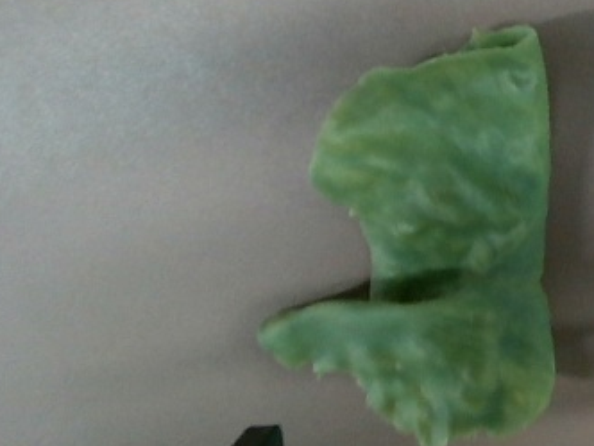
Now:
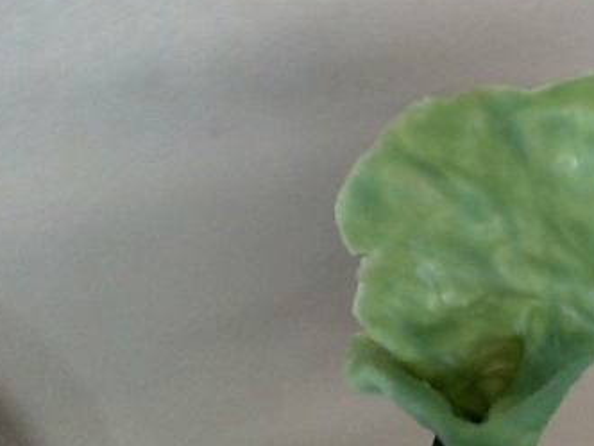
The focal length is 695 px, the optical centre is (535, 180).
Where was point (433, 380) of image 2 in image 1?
moved
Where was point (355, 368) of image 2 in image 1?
moved
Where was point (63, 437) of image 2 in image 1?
out of view
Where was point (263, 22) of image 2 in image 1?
out of view
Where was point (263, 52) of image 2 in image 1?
out of view
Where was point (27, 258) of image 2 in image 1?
out of view
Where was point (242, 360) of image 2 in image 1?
out of view
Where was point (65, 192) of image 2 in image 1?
out of view
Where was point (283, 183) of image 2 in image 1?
out of view
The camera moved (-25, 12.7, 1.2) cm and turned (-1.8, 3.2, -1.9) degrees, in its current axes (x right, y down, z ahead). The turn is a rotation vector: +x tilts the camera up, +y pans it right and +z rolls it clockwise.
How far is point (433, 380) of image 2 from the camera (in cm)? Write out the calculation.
In image 1: it moved, so can't triangulate
Depth by eye: about 12.4 cm
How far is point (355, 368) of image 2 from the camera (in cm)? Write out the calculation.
In image 1: it moved, so can't triangulate
Depth by eye: about 13.2 cm
